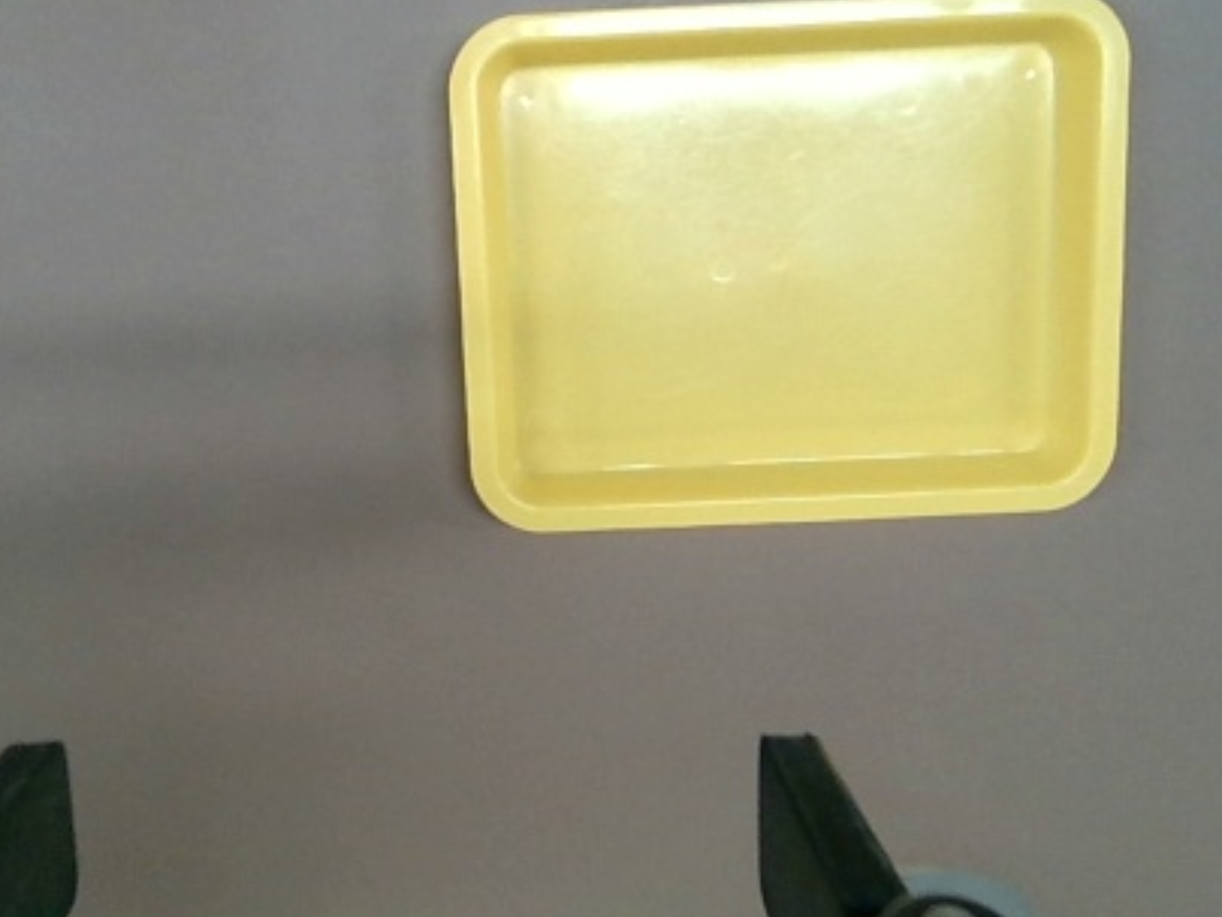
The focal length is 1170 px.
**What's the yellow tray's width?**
33.0cm

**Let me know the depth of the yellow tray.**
60.7cm

